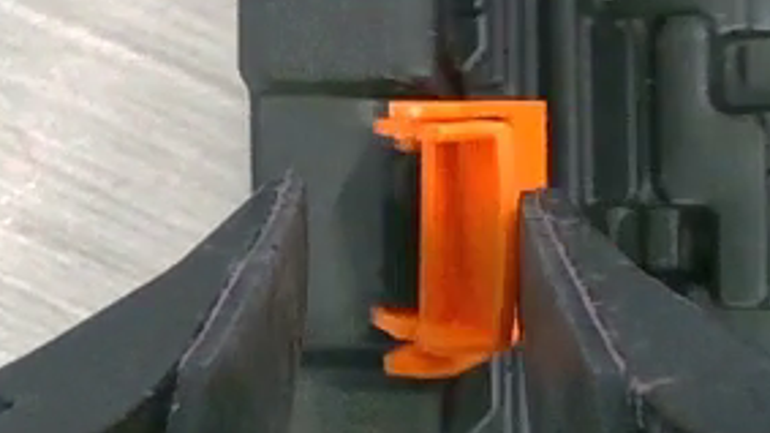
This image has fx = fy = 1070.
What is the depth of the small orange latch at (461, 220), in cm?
14.8
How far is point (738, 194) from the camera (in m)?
0.283
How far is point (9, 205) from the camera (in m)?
0.327
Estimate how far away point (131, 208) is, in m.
0.326
